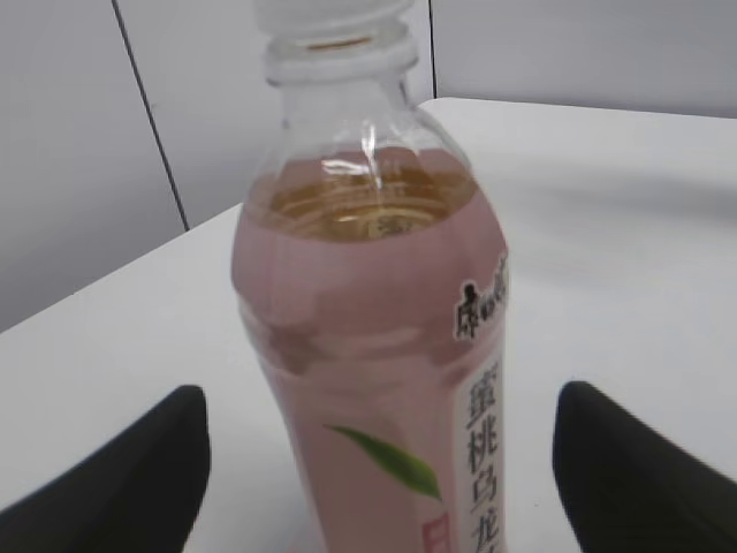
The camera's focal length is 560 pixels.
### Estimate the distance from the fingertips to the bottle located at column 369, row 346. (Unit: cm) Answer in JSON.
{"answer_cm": 2.3}

